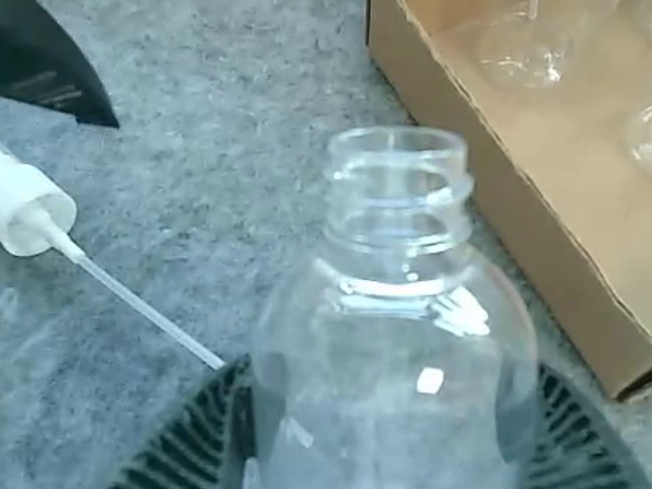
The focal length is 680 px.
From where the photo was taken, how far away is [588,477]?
91 mm

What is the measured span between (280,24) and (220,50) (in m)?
0.025

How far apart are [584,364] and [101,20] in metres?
0.210

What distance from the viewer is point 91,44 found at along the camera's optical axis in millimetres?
256

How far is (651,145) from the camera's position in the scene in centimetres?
22.7

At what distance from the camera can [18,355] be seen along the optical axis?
198 millimetres

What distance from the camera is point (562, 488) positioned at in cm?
9.2

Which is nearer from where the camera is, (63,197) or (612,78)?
(63,197)

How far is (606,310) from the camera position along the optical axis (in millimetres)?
165

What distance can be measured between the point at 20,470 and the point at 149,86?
13.2 cm

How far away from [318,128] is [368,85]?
2.7 centimetres

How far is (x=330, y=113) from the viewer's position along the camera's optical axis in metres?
0.238

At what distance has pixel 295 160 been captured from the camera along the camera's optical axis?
0.751ft

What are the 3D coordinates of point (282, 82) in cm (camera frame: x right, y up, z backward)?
(-1.6, 5.9, -24.6)

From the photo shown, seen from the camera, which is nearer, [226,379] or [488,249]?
[226,379]

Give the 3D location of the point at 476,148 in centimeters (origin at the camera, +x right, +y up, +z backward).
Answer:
(4.4, 2.8, -19.4)
